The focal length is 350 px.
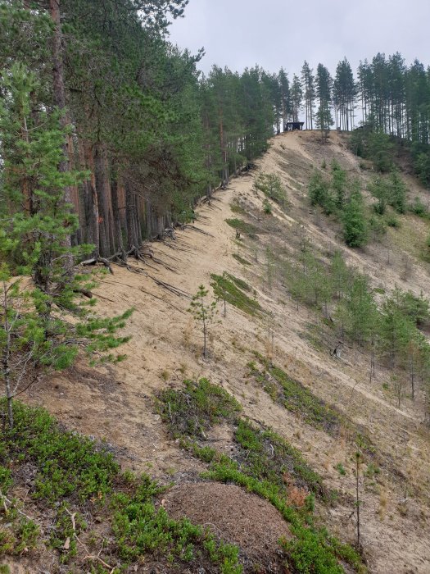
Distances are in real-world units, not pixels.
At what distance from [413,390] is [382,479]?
420 inches

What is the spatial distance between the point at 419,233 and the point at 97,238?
45194 millimetres

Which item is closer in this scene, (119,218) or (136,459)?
(136,459)

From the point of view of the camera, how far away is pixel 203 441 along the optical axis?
26.6ft

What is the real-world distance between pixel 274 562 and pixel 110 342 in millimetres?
4338

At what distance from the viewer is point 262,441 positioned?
360 inches

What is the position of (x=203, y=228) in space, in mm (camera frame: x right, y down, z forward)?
(-957, -4887, 29609)

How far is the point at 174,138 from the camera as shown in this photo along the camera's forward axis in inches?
489

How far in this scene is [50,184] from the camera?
627 centimetres

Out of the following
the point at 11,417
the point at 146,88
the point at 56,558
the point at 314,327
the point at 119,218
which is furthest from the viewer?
the point at 314,327

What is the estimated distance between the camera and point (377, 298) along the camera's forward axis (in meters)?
30.1

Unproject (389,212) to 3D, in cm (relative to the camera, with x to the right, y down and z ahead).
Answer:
(2422, -1029, 4925)

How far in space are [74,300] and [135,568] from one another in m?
8.08

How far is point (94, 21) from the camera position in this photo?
36.8 feet

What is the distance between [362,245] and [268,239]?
41.1 feet

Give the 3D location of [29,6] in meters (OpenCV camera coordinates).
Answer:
(-4.80, -7.24, 9.16)

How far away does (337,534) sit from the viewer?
7.40m

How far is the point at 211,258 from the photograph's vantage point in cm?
2378

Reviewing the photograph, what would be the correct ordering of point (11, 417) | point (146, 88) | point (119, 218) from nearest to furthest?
point (11, 417) < point (146, 88) < point (119, 218)

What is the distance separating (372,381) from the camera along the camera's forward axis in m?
18.8

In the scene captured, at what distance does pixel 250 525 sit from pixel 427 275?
1545 inches

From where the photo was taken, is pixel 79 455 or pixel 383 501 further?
pixel 383 501

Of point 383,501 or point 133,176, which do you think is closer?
point 383,501
